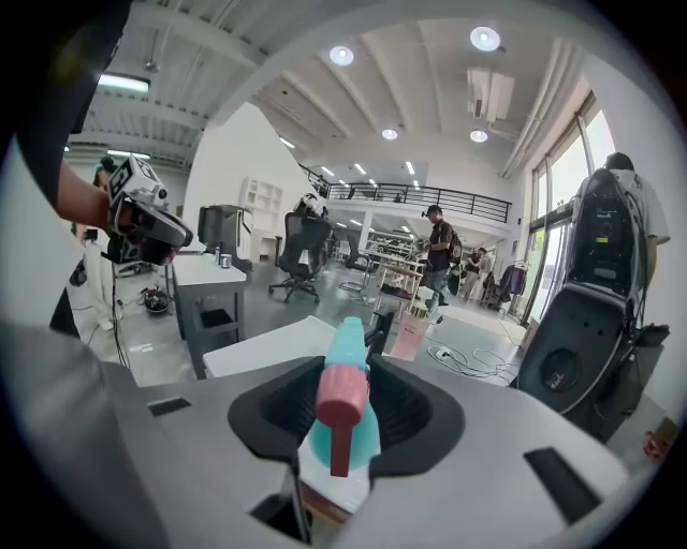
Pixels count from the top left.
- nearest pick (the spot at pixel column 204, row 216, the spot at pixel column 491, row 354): The spot at pixel column 491, row 354.
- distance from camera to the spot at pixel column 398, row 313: 2.36 m.
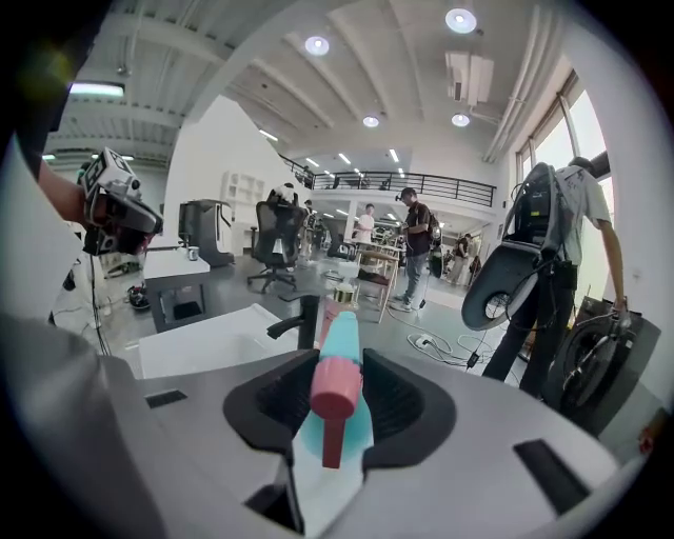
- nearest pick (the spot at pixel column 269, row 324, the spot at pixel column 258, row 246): The spot at pixel column 269, row 324.
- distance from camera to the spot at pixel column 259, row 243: 1.72 m.
